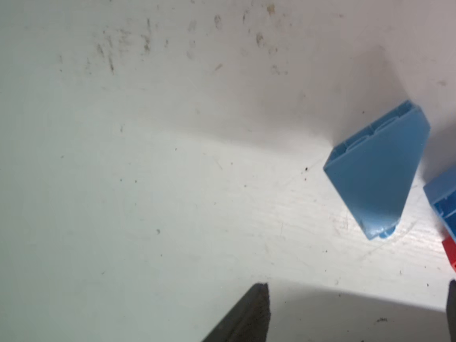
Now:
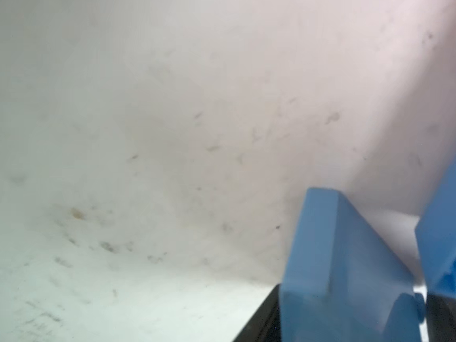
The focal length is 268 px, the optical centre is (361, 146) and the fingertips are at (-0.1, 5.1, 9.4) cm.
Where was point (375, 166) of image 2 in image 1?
[449, 127]
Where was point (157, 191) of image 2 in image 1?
[329, 40]
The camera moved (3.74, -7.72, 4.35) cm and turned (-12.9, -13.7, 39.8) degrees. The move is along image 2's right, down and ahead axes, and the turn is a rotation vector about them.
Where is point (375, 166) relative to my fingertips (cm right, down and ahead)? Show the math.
Match in image 1: (449, 127)
Lens distortion: small
With the camera's turn undone = (449, 127) rotated by (12.9, 13.7, -39.8) degrees = (469, -23)
Disparity in y = -23 − 166 = -189 px
Pixels from centre = -23 − 146 = -169 px
Depth = (focal length × move down − pixels from centre × move ahead) ÷ disparity = (268 × (-7.72) − (-169) × 4.35) ÷ (-189) = (-2068.96 − (-735.15)) ÷ (-189) = -1333.81 ÷ (-189) = 7.1 cm
Right of the camera = (x − centre x) × depth ÷ focal length = (375 − 361) × 7.1 ÷ 268 = 0.4 cm
Down from the camera = (y − centre y) × depth ÷ focal length = (166 − 146) × 7.1 ÷ 268 = 0.5 cm
Offset = (right, down, depth) − fingertips = (0.4, 0.5, 7.1) − (-0.1, 5.1, 9.4) = (0.5, -4.6, -2.3) cm
If I closed now, would that point be between the fingertips? no
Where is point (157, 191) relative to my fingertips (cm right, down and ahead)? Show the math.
Match in image 1: (329, 40)
Lens distortion: small
With the camera's turn undone = (329, 40) rotated by (12.9, 13.7, -39.8) degrees = (302, 1)
Disparity in y = 1 − 191 = -190 px
Pixels from centre = 1 − 146 = -145 px
Depth = (focal length × move down − pixels from centre × move ahead) ÷ disparity = (268 × (-7.72) − (-145) × 4.35) ÷ (-190) = (-2068.96 − (-630.75)) ÷ (-190) = -1438.21 ÷ (-190) = 7.6 cm
Right of the camera = (x − centre x) × depth ÷ focal length = (157 − 361) × 7.6 ÷ 268 = -5.8 cm
Down from the camera = (y − centre y) × depth ÷ focal length = (191 − 146) × 7.6 ÷ 268 = 1.3 cm
Offset = (right, down, depth) − fingertips = (-5.8, 1.3, 7.6) − (-0.1, 5.1, 9.4) = (-5.7, -3.8, -1.8) cm
If I closed now, would that point be between the fingertips? no
